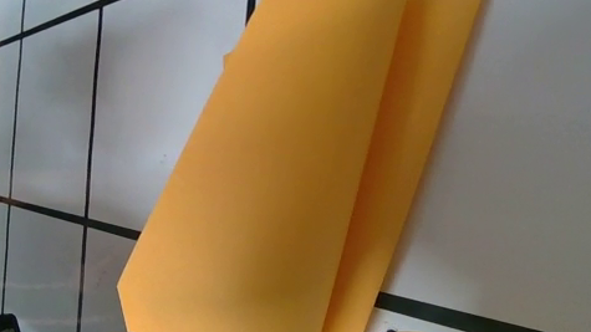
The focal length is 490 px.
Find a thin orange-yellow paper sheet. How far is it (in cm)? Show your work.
Position in the image: (250, 280)
Endpoints: (181, 156), (398, 235)
Size in the image = √((398 − 181)² + (235 − 156)²) = 231 px
Actual size ≈ 5.3 cm
Depth = focal length × actual size / size in the image = 490 × 5.3 / 231 = 11.2 cm
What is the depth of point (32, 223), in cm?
26.8
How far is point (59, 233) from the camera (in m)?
0.244
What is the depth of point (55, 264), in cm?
24.6
